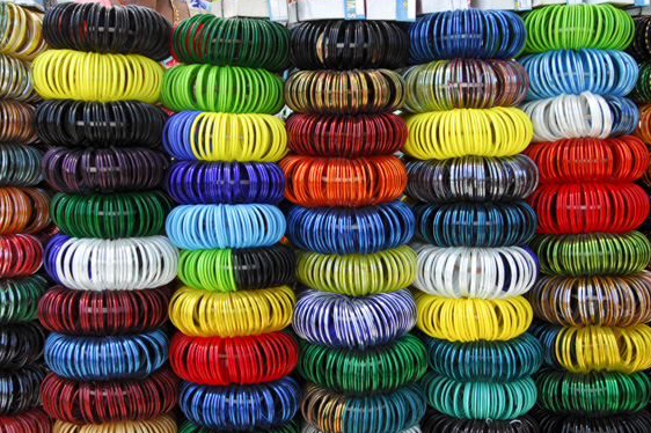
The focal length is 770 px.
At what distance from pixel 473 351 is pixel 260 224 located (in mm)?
664

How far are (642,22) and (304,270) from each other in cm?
117

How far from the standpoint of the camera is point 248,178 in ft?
6.57

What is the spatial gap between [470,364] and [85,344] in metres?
1.01

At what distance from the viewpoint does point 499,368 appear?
2.03 meters

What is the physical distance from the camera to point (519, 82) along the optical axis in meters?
2.05

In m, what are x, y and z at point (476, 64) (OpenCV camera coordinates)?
(0.39, -0.39, 2.02)

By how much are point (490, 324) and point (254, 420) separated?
680mm

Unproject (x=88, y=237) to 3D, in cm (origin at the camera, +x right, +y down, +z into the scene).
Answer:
(-61, 6, 198)

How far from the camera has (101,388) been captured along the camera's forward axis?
1983mm

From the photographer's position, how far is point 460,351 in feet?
6.80

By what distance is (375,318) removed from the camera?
1.98 metres

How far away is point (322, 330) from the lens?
2.01 meters

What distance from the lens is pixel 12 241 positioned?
6.64 feet

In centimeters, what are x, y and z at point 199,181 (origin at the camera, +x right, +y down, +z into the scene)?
(-32, -9, 199)

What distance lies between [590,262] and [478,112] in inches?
19.7

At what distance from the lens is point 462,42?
202 cm

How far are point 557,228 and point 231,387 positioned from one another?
3.23 ft
